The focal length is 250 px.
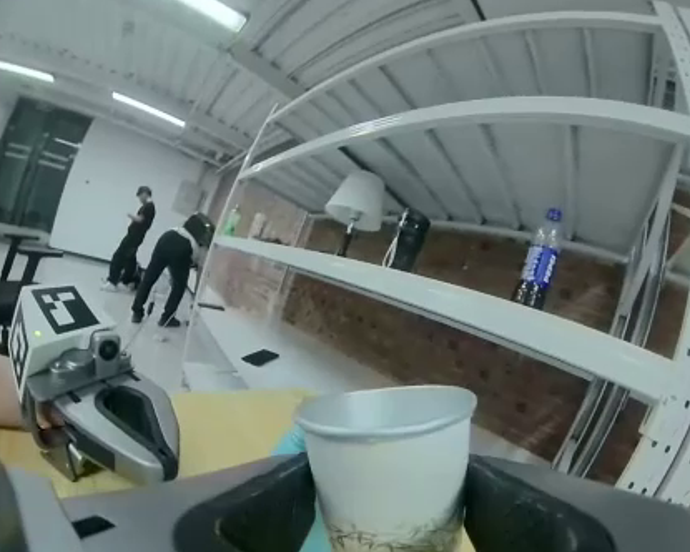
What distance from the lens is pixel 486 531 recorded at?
0.161 feet

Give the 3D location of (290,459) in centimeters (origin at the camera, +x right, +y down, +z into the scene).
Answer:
(-2.4, 6.8, 8.0)

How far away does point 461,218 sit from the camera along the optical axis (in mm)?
1056

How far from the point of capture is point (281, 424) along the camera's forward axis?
34.6 centimetres

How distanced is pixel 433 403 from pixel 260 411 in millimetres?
366

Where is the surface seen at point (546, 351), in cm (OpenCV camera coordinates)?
(25.5, 8.7, 24.6)

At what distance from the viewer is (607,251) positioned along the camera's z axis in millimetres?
586

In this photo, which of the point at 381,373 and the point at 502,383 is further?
the point at 381,373

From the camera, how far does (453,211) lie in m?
1.035

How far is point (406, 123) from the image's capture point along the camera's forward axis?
0.593 meters

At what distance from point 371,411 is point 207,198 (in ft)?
20.807

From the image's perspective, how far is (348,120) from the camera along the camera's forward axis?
1328 mm

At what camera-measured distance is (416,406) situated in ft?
0.314

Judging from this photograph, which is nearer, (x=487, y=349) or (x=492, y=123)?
(x=492, y=123)

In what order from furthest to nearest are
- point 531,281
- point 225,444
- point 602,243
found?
1. point 602,243
2. point 531,281
3. point 225,444

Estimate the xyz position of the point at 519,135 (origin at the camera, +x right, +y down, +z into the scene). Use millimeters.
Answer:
(379, -348, 481)

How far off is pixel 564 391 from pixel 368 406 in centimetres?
93.6

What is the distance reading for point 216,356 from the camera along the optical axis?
175.0 cm

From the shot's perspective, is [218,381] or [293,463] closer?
[293,463]

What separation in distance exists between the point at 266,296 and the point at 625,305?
2321 mm

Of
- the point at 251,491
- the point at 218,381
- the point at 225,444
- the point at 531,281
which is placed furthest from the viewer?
the point at 218,381

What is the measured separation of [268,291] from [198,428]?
2005mm

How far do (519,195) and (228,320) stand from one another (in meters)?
1.416
